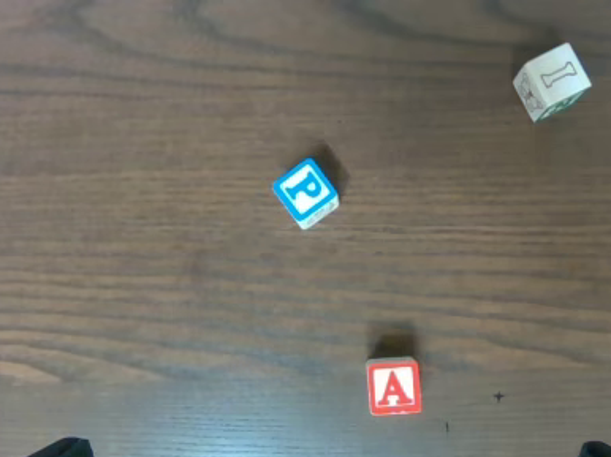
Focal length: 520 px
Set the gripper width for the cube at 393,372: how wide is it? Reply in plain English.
Best guess: 30 millimeters.
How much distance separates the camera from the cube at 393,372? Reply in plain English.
The depth is 300 millimeters.
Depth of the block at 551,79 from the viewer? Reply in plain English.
It's about 301 millimeters away.
